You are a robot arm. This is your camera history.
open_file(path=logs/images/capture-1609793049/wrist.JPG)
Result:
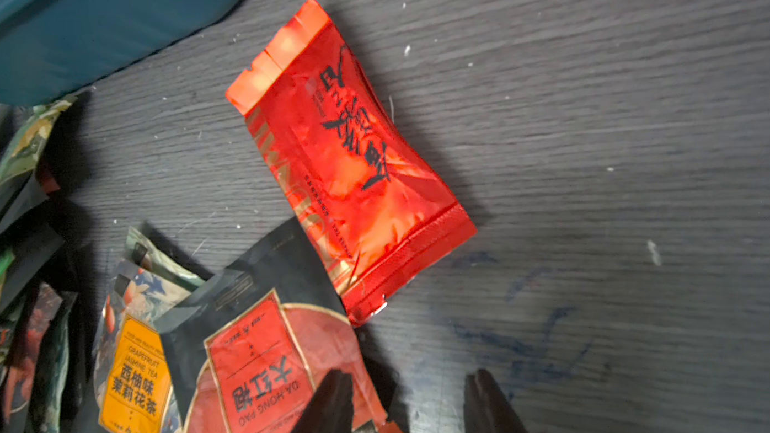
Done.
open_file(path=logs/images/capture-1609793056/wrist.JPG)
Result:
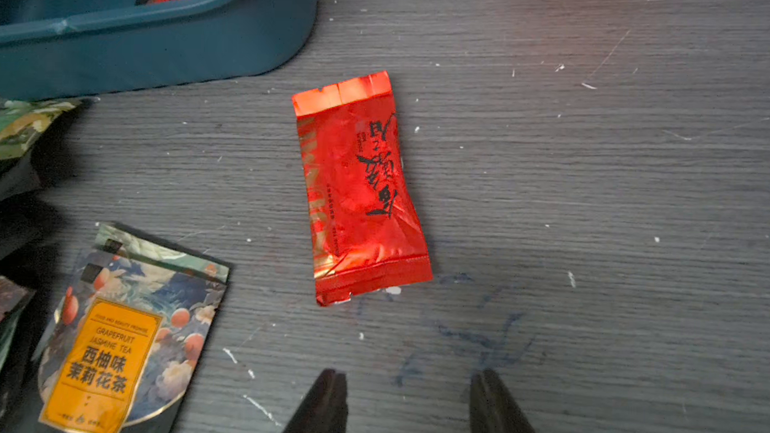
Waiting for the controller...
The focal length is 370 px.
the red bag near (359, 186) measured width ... 4.8cm
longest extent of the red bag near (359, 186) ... 10.1cm
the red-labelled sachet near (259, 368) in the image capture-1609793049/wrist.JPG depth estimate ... 13.1cm
